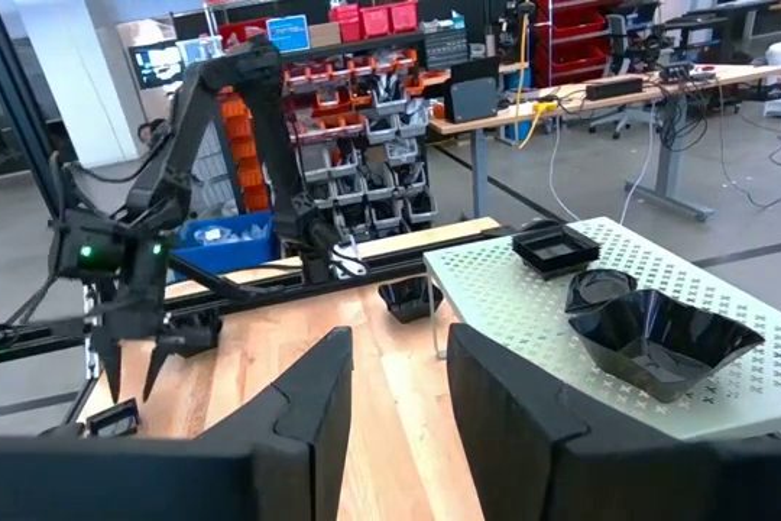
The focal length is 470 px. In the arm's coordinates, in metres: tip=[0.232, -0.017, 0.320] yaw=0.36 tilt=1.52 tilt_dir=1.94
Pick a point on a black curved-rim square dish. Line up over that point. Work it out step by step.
Black curved-rim square dish: pixel (658, 342)
Where the gripper would land: below the picture
Offset right in the picture ≈ 0.196 m
Offset up in the picture ≈ 0.206 m
Picture right, in the arm's axes = (cos(yaw), sin(yaw)) = (cos(0.36), sin(0.36)) = (0.936, 0.352)
Picture up, in the arm's axes = (-sin(yaw), cos(yaw)) = (-0.352, 0.936)
Move = offset right × picture right + offset up × picture up = 0.196 × (0.936, 0.352) + 0.206 × (-0.352, 0.936) = (0.111, 0.262) m
Target = tip + move = (0.232, -0.017) + (0.111, 0.262) = (0.343, 0.245) m
Distance to move = √(0.111² + 0.262²) = 0.285 m
Lined up already (within 0.02 m)? 0.285 ≥ 0.02, so no
